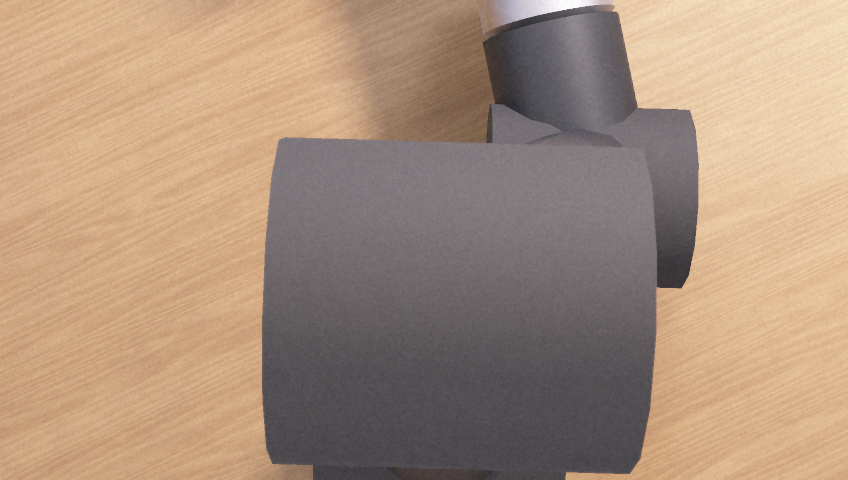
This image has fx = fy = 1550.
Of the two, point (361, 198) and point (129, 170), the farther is point (129, 170).
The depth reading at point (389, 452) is 33 cm.
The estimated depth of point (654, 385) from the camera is 69 cm.
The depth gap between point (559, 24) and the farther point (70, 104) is 10 cm.
